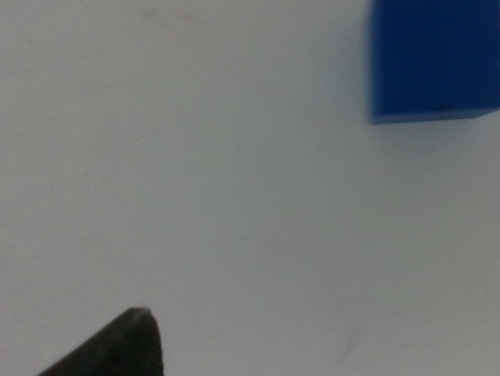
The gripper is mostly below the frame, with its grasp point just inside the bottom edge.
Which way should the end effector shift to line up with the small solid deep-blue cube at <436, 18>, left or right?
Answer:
right
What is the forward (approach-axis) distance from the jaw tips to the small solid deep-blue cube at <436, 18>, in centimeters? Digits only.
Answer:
15.0
